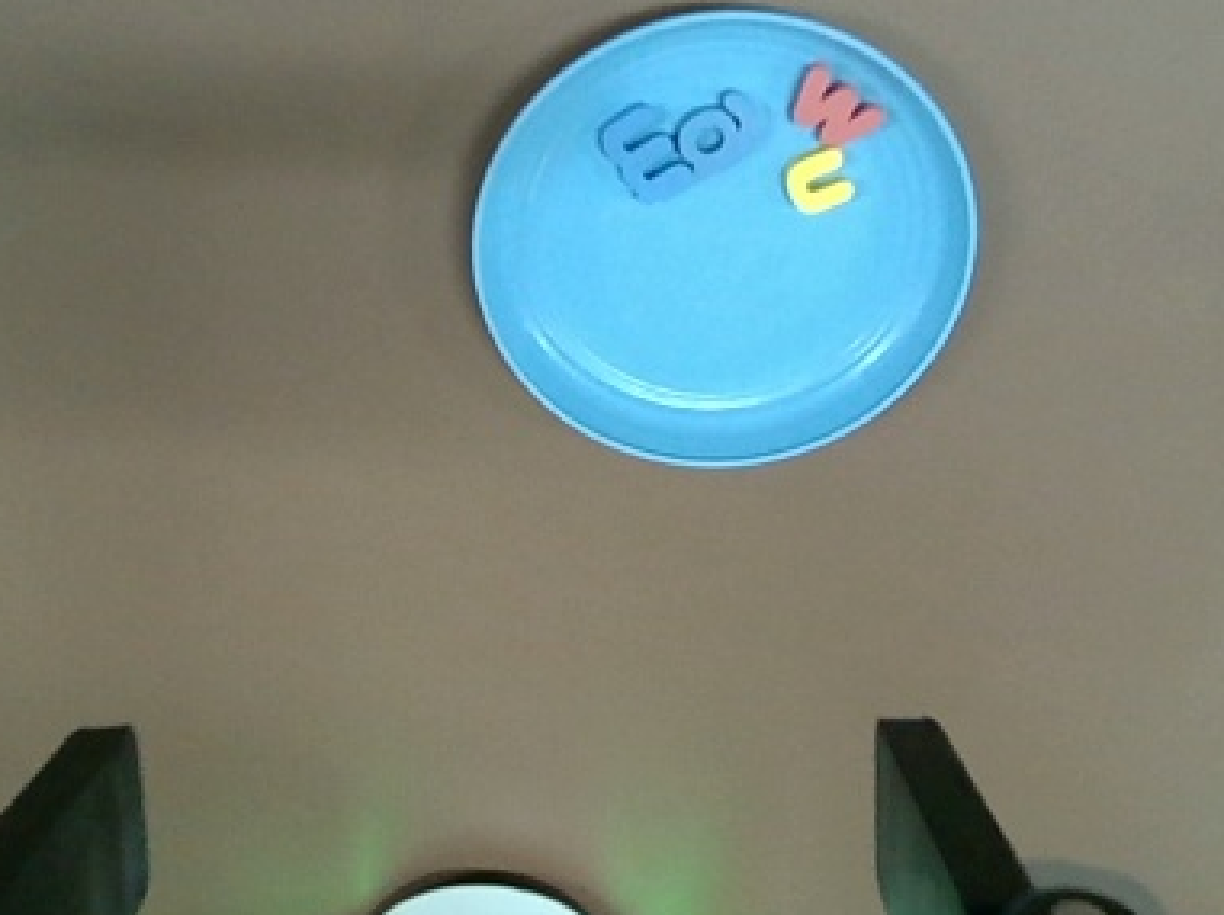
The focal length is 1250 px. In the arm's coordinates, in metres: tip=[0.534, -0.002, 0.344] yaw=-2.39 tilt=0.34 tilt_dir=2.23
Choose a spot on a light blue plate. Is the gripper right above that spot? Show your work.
Light blue plate: at (698, 322)
Where the gripper would land: (580, 64)
Gap right in the image ~ 0.046 m
Gap up in the image ~ -0.117 m
Image right, in the arm's axes = (cos(yaw), sin(yaw)) = (cos(-2.39), sin(-2.39)) = (-0.731, -0.683)
Image up, in the arm's axes = (-sin(yaw), cos(yaw)) = (0.683, -0.731)
Move = gap right * image right + gap up * image up = 0.046 * (-0.731, -0.683) + (-0.117) * (0.683, -0.731) = (-0.114, 0.054) m
New position = tip + move = (0.534, -0.002) + (-0.114, 0.054) = (0.420, 0.052) m
Distance to move = sqrt((-0.114)**2 + 0.054**2) = 0.126 m
Lined up (within 0.02 m)? 0.126 >= 0.02, so no
